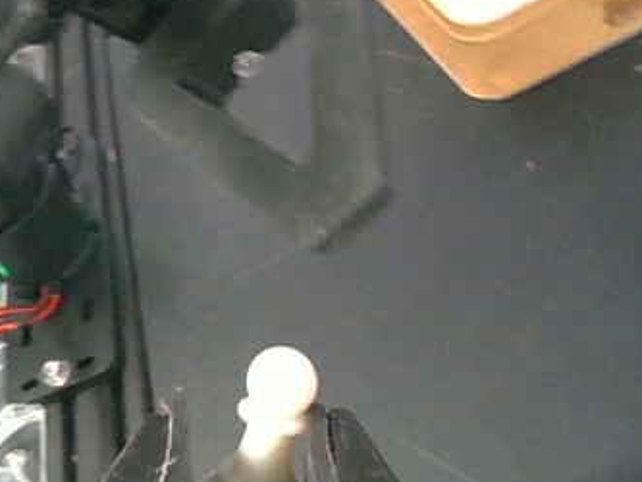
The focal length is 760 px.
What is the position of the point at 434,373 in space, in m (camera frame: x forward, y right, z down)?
(0.358, 0.051, 0.060)

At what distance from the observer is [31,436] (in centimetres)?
39.5

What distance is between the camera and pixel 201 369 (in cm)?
39.5

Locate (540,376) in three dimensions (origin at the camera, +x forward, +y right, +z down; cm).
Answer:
(34.3, 9.3, 5.8)

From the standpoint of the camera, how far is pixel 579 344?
346 mm

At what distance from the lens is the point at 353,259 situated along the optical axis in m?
0.410

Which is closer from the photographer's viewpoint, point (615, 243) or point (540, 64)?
point (615, 243)

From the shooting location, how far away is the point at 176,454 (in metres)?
0.078

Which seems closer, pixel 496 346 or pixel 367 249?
pixel 496 346

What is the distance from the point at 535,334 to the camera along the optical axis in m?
0.355

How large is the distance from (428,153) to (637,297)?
13.7 centimetres

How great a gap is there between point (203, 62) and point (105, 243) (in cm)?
32.5

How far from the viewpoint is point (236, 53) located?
153mm

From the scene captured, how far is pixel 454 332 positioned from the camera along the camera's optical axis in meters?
0.367

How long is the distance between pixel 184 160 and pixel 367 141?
39.8 cm

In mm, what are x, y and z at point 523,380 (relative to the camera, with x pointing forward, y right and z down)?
(344, 86, 60)

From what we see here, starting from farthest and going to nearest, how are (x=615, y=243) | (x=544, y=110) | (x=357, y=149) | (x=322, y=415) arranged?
(x=544, y=110)
(x=615, y=243)
(x=357, y=149)
(x=322, y=415)

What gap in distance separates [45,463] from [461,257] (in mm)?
237

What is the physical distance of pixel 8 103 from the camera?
36.5cm

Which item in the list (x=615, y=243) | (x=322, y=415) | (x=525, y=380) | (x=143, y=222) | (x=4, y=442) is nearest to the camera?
(x=322, y=415)

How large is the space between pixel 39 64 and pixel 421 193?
1.264 ft

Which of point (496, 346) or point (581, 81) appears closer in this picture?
point (496, 346)
